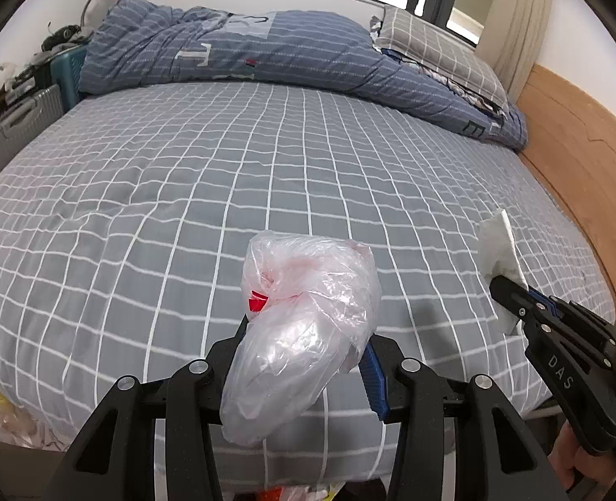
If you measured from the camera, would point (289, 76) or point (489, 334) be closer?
Point (489, 334).
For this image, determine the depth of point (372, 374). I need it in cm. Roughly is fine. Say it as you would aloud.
Eight centimetres.
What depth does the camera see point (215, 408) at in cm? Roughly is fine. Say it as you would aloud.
Six centimetres.
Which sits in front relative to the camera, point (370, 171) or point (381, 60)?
Point (370, 171).
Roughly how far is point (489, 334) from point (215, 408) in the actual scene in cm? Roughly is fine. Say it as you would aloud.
Thirty-one centimetres.
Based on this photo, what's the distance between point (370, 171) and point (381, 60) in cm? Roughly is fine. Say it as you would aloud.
Fifty-nine centimetres.
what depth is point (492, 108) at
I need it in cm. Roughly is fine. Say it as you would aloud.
Seventy-four centimetres.
